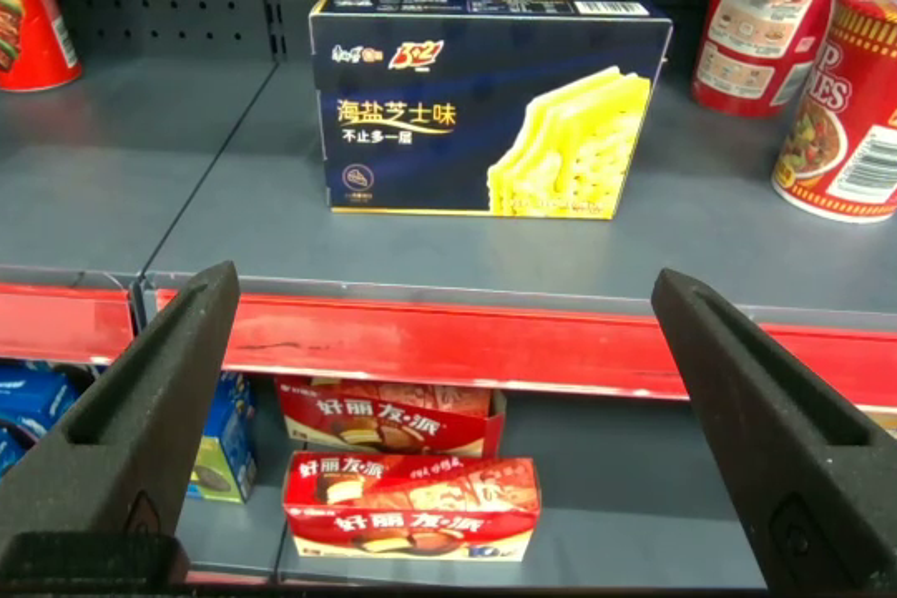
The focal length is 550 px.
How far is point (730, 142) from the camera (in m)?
0.39
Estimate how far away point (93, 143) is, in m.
0.37
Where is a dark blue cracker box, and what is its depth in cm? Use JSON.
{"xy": [489, 108], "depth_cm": 27.7}
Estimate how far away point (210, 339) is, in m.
0.10
